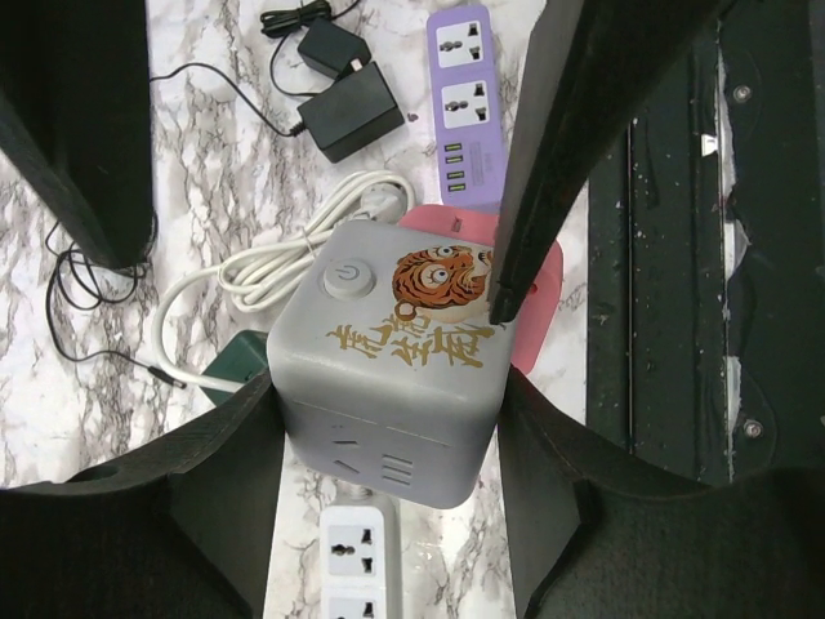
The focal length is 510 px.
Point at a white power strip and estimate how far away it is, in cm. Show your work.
Position in the image: (359, 525)
Opposite edges: (321, 556), (400, 554)
Size in the image = sqrt((400 - 321)^2 + (556 - 554)^2) = 79 px
True size: about 5.7 cm
Depth = focal length * true size / size in the image = 510 * 5.7 / 79 = 36.8 cm
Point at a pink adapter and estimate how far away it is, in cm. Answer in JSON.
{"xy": [471, 226], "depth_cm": 15.6}
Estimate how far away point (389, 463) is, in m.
0.134
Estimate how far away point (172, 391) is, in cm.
43.1
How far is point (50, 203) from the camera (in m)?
0.093
